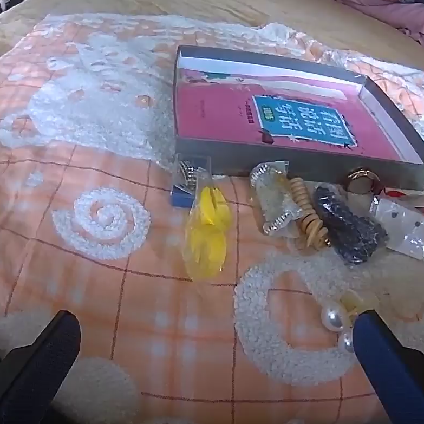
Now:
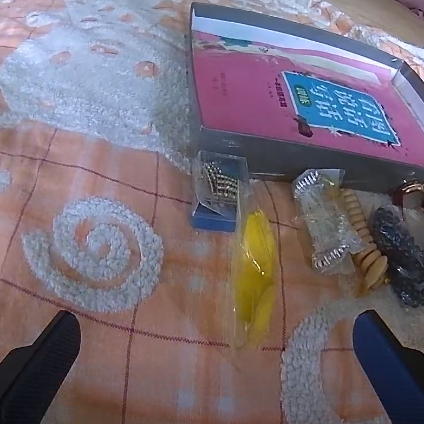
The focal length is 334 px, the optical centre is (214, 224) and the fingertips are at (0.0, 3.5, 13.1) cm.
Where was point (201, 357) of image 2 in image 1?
[173, 288]
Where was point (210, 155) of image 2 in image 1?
[184, 156]
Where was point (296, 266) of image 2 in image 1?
[250, 231]
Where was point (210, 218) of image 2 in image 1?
[182, 197]
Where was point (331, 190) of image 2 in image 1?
[278, 177]
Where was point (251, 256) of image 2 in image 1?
[206, 217]
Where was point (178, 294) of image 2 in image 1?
[159, 247]
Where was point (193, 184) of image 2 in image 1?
[172, 177]
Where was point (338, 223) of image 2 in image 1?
[283, 199]
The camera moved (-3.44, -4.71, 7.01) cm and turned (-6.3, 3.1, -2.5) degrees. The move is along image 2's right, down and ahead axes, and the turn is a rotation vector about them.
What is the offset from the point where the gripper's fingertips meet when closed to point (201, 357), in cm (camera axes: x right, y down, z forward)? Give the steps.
Match in image 1: (173, 288)
Lens distortion: small
Corrected for the turn = (173, 288) rotated by (6.3, -3.1, 2.5) degrees = (153, 249)
Disparity in y = 249 - 357 = -108 px
Pixels from centre = 249 - 224 = 25 px
Depth = (focal length * move down - pixels from centre * move ahead) / disparity = (334 * (-4.71) - 25 * 7.01) / (-108) = (-1573.14 - 175.25) / (-108) = -1748.39 / (-108) = 16.2 cm
Right of the camera ~ -0.7 cm
Down from the camera ~ 6.8 cm
Offset = (right, down, depth) - fingertips = (-0.7, 6.8, 16.2) - (0.0, 3.5, 13.1) = (-0.7, 3.3, 3.1) cm
Between the fingers? no
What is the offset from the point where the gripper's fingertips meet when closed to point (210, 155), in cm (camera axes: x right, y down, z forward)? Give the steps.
Match in image 1: (184, 156)
Lens distortion: small
Corrected for the turn = (184, 156) rotated by (6.3, -3.1, 2.5) degrees = (168, 114)
Disparity in x = 168 - 210 = -42 px
Pixels from centre = 168 - 214 = -46 px
Depth = (focal length * move right - pixels from centre * move ahead) / disparity = (334 * (-3.44) - (-46) * 7.01) / (-42) = (-1148.96 - (-322.46)) / (-42) = -826.5 / (-42) = 19.7 cm
Right of the camera = (x - centre x) * depth / focal length = (210 - 214) * 19.7 / 334 = -0.2 cm
Down from the camera = (y - centre y) * depth / focal length = (155 - 224) * 19.7 / 334 = -4.1 cm
Offset = (right, down, depth) - fingertips = (-0.2, -4.1, 19.7) - (0.0, 3.5, 13.1) = (-0.2, -7.6, 6.6) cm
Between the fingers? no
